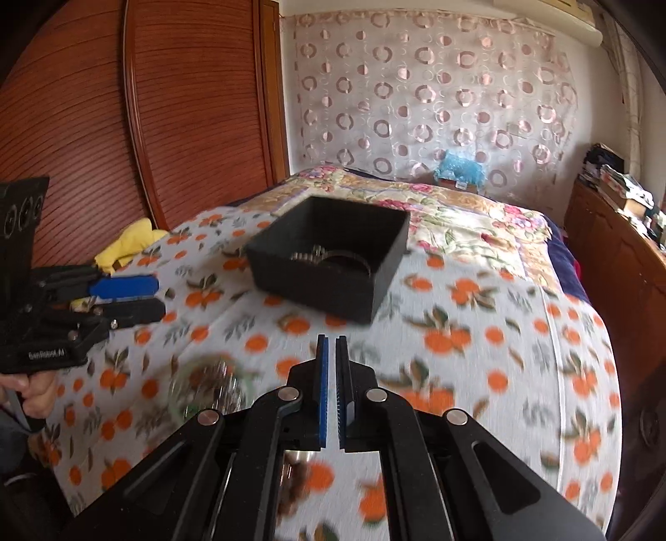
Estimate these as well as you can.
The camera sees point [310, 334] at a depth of 22 centimetres.
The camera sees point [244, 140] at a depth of 106 centimetres.
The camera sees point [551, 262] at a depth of 74 centimetres.
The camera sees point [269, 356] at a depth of 20 centimetres.
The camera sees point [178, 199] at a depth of 84 centimetres.
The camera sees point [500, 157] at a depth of 143 centimetres.
